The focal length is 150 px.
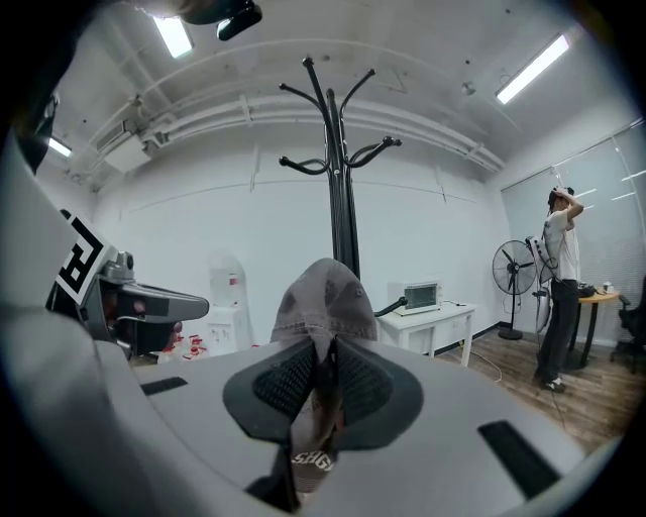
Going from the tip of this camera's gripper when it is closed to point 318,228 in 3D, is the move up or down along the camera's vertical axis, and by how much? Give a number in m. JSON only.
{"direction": "up", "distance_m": 0.386}

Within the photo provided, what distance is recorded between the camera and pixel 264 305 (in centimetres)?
150.7

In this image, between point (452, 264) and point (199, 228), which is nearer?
point (199, 228)

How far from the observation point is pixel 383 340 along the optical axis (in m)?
1.558

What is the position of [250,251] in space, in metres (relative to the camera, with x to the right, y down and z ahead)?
(-0.798, -0.078, 1.538)

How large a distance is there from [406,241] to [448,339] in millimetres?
1528

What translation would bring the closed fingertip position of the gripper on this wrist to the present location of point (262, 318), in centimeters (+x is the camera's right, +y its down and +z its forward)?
(-65.5, 57.5, 138.8)

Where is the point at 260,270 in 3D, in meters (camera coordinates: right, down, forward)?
(-0.679, 0.114, 1.534)

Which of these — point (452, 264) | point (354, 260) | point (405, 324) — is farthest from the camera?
point (452, 264)

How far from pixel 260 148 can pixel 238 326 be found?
2138mm

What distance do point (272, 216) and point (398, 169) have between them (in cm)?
182.9

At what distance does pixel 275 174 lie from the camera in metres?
1.661

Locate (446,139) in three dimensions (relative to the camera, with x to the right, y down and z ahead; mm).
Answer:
(1745, -1723, 1513)

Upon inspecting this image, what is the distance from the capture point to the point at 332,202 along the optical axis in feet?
1.091

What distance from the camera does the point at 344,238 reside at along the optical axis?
0.315 metres

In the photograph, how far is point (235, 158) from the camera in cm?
162.7

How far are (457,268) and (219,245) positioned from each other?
310.7 cm

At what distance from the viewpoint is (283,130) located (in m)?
1.749

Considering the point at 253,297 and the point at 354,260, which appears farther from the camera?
the point at 253,297

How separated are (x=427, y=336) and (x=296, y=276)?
180.3 centimetres

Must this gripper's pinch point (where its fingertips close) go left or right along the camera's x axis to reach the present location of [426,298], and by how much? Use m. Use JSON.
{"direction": "right", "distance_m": 0.885}

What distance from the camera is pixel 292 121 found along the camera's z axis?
4.534 ft

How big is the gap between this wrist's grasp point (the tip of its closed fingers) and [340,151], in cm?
37.9

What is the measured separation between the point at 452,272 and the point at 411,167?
1.641 meters

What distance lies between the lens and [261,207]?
1.598 m

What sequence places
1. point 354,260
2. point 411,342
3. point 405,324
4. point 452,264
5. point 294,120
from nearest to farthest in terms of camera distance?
1. point 354,260
2. point 405,324
3. point 294,120
4. point 411,342
5. point 452,264

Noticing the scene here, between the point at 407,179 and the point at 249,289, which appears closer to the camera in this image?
the point at 249,289
